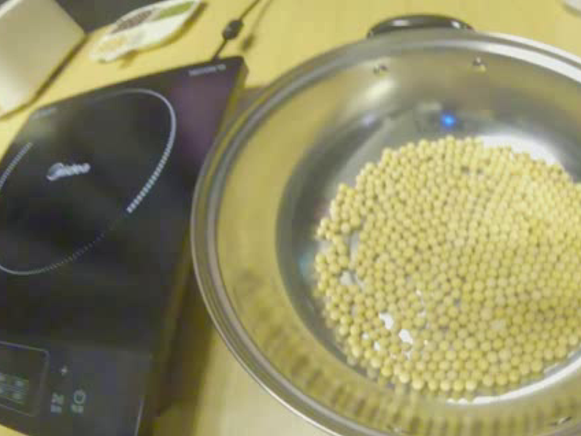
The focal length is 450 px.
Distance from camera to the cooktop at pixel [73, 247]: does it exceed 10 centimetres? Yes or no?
yes
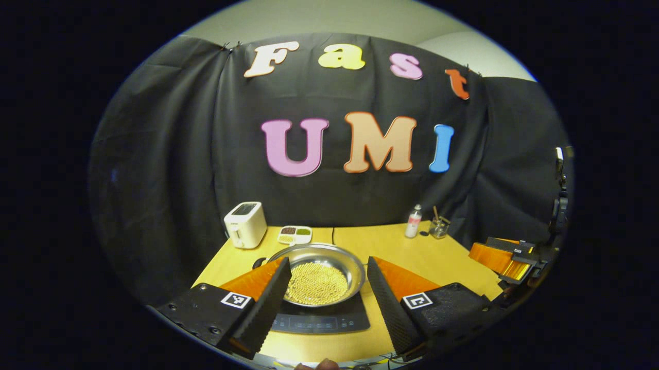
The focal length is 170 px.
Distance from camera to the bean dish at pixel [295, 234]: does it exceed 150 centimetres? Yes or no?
no
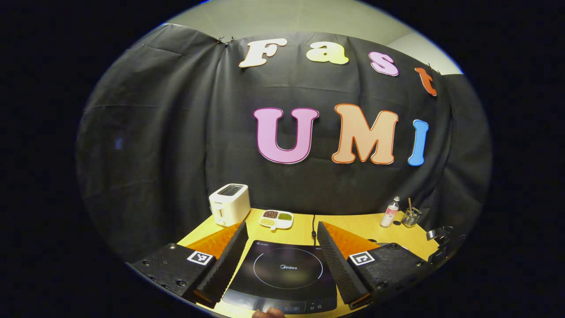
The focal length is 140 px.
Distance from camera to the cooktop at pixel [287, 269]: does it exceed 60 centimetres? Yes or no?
no
